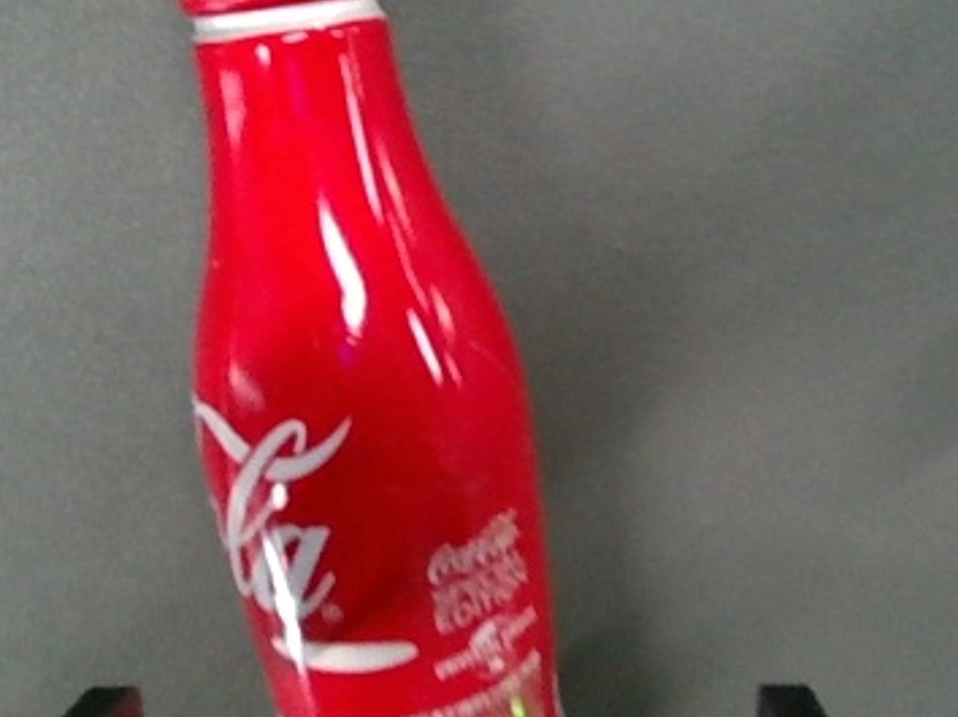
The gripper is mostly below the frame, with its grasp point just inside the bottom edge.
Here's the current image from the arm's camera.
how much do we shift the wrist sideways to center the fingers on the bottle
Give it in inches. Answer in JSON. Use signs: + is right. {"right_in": -0.3}
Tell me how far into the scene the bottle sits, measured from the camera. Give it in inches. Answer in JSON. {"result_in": 5.0}
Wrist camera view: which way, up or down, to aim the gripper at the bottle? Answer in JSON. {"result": "up"}
